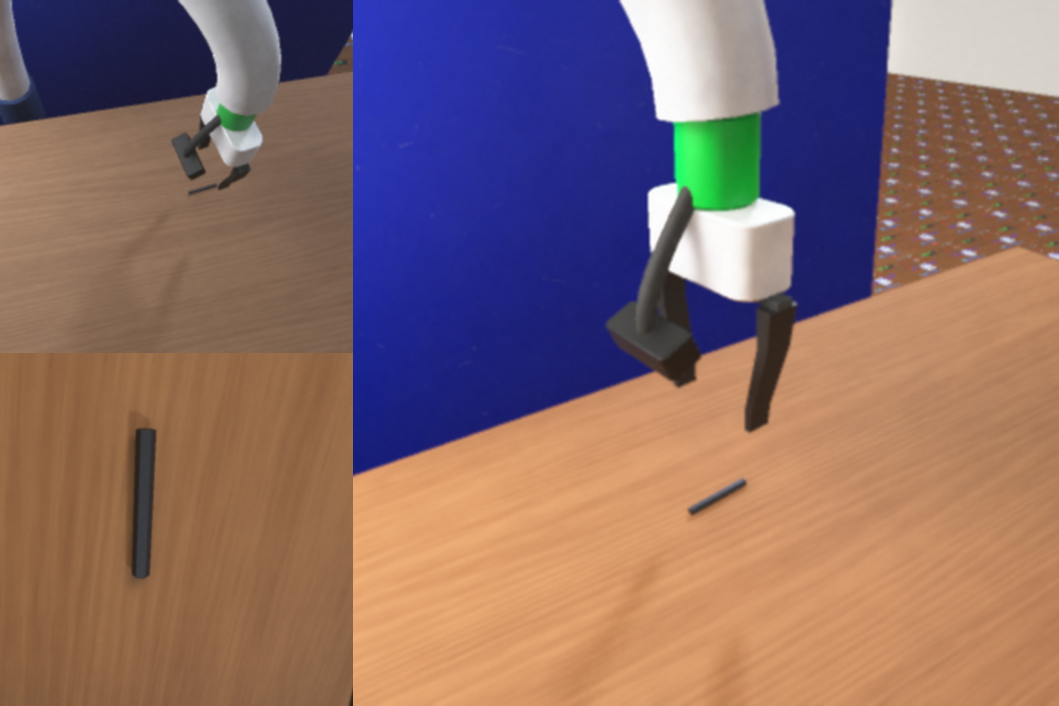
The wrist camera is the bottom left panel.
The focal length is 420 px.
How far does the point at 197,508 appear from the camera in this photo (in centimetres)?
16.3

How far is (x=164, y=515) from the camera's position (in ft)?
0.53

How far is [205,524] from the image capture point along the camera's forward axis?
165 mm

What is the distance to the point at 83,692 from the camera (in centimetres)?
18.6

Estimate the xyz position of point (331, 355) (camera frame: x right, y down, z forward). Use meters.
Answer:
(0.052, -0.059, 0.150)

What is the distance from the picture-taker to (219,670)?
18.8 centimetres

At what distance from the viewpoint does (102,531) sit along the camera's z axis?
0.16 metres

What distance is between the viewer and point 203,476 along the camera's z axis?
15.9cm

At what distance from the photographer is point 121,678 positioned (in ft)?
0.61

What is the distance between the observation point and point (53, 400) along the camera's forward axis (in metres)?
0.15
